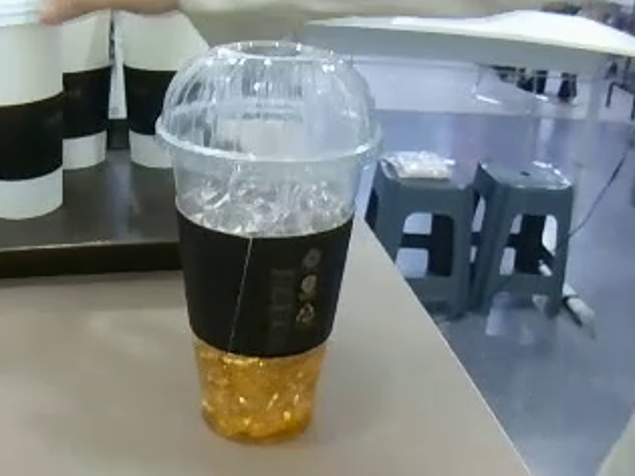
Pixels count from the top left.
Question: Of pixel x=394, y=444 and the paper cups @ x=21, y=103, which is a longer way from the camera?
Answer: The paper cups @ x=21, y=103

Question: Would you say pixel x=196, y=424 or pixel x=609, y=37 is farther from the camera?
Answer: Pixel x=609, y=37

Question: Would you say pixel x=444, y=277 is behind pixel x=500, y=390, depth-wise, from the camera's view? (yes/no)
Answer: Yes

